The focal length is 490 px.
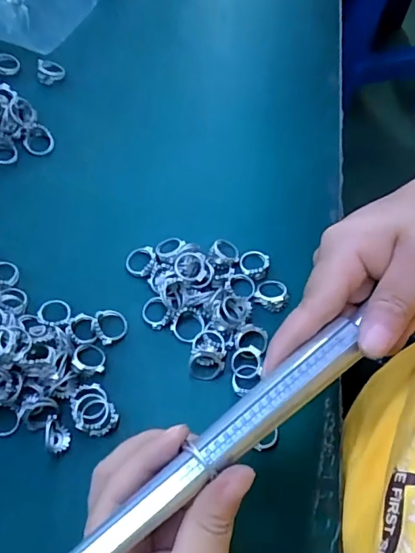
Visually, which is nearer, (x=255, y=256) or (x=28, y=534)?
(x=28, y=534)

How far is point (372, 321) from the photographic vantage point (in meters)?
0.231

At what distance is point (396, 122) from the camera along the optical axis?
1.231 meters

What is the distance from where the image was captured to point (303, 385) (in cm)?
22.1

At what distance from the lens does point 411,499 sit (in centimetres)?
20.1

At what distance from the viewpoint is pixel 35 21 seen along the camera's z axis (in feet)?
1.520

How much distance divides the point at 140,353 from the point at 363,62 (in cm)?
95.3

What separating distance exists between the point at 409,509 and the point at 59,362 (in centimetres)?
21.4

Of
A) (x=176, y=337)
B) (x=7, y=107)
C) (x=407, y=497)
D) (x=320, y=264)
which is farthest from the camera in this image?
(x=7, y=107)

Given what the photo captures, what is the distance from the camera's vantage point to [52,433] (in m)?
0.300

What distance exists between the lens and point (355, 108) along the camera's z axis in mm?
1154

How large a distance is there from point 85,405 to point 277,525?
0.143m

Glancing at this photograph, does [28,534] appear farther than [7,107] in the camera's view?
No

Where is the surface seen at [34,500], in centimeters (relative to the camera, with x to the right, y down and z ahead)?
(-10.4, 13.5, 29.2)

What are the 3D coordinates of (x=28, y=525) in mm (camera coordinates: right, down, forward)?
(-106, 148, 286)

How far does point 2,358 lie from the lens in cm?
29.5

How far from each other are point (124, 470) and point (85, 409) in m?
0.107

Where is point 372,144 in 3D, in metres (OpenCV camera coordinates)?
(0.416, -0.332, 1.234)

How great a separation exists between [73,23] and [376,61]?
0.803 m

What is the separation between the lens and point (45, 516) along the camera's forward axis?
28.9 centimetres

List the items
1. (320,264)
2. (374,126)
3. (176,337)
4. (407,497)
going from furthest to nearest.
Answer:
(374,126) > (176,337) > (320,264) > (407,497)
